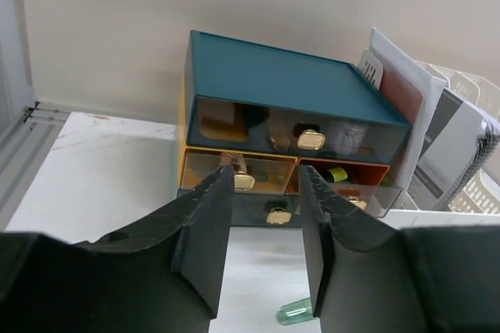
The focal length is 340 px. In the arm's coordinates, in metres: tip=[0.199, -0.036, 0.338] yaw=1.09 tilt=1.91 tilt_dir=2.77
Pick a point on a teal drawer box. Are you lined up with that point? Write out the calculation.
Teal drawer box: pixel (258, 98)
Spot straight below the gripper: below the picture
Offset right in the picture: about 0.010 m
Offset up in the picture: about 0.285 m
Picture right, in the arm's axes = (cos(yaw), sin(yaw)) = (cos(1.09), sin(1.09)) = (0.462, 0.887)
Picture up, in the arm's axes = (-sin(yaw), cos(yaw)) = (-0.887, 0.462)
Move = offset right * picture right + offset up * picture up = 0.010 * (0.462, 0.887) + 0.285 * (-0.887, 0.462) = (-0.248, 0.141) m
Goal = tip + move = (0.199, -0.036) + (-0.248, 0.141) = (-0.049, 0.105) m
Length of the move = sqrt((-0.248)^2 + 0.141^2) = 0.285 m
Lined up (within 0.02 m)? 0.285 >= 0.02, so no
